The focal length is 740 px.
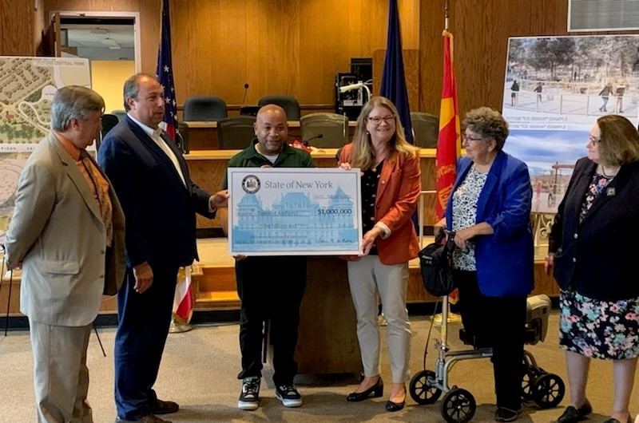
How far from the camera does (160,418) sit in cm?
346

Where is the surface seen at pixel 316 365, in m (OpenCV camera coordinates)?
(-0.01, 0.82, 3.93)

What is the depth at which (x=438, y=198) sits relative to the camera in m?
4.81

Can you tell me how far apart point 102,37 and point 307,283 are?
10.6 metres

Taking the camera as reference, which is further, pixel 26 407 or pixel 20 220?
pixel 26 407

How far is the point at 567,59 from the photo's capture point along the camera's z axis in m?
4.94

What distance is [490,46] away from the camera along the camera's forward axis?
6.39 m

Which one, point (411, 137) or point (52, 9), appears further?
point (52, 9)

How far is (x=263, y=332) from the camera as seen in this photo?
3883 millimetres

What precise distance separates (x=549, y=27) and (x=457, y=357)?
3798mm

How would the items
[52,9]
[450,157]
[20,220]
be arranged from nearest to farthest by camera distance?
[20,220], [450,157], [52,9]

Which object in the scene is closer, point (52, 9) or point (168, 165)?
point (168, 165)

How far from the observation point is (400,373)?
3.55 m

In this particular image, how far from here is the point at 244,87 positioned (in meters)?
11.0

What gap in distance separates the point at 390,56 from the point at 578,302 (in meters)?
2.61

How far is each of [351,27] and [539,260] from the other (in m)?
6.61

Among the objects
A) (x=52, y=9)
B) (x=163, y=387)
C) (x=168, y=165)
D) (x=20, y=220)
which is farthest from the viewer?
(x=52, y=9)

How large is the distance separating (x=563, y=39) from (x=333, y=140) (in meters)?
3.15

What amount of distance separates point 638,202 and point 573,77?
2.13 metres

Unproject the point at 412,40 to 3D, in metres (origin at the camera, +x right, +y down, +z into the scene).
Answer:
(1.19, -2.19, 9.52)

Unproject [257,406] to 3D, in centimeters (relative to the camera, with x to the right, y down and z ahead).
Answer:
(-30, 95, 361)

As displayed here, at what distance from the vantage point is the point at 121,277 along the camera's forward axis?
116 inches

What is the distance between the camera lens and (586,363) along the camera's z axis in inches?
130
